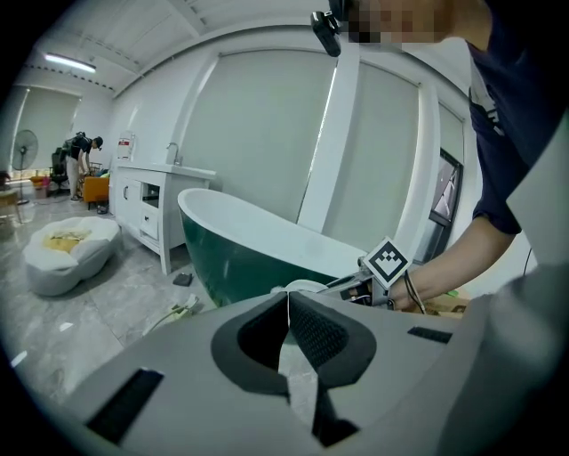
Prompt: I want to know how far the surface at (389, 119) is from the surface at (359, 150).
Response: 0.512 m

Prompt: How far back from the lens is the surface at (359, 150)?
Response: 0.985 m

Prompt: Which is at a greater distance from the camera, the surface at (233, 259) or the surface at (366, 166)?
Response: The surface at (366, 166)

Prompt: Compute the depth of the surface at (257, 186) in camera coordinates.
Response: 1.165 m

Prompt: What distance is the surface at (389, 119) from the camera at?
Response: 0.872 m

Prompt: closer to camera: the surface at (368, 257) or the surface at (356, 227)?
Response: The surface at (368, 257)

